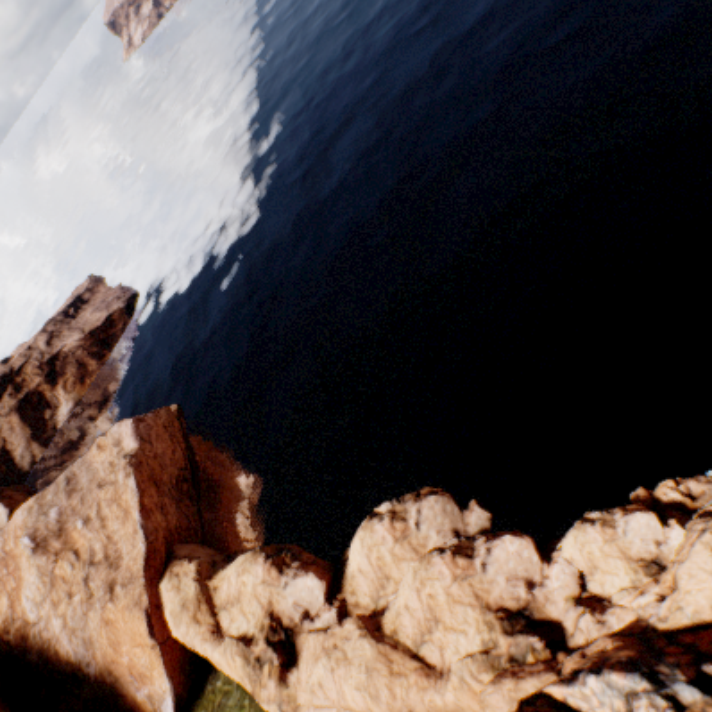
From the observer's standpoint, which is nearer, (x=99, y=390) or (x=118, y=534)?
(x=118, y=534)

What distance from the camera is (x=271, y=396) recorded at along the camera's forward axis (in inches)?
1859

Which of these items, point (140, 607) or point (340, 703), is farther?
point (140, 607)

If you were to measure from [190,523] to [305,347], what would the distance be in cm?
1666

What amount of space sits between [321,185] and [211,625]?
42.2m

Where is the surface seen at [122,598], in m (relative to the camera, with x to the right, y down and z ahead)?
(-16.14, 16.58, 37.38)

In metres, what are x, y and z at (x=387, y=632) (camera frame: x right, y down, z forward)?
(1.26, 13.37, 28.33)

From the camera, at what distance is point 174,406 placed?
51206mm

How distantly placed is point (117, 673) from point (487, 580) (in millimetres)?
26811

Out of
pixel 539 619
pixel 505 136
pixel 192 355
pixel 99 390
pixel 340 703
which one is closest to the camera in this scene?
pixel 539 619

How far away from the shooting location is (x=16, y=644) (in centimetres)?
4591

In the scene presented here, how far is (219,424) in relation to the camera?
4984 centimetres

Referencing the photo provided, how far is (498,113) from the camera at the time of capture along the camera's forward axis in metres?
46.3

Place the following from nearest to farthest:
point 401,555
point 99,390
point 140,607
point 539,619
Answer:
point 539,619, point 401,555, point 140,607, point 99,390

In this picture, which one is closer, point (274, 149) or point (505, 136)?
point (505, 136)

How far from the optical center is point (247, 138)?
254ft

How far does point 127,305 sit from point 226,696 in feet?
177

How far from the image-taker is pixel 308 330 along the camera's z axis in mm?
48293

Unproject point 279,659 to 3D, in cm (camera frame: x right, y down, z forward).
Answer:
(-423, 1597, 3001)

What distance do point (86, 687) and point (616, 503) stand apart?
36707mm

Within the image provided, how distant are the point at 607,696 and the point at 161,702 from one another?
2794 cm

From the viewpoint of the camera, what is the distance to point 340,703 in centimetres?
2753

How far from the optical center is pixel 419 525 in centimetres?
3189
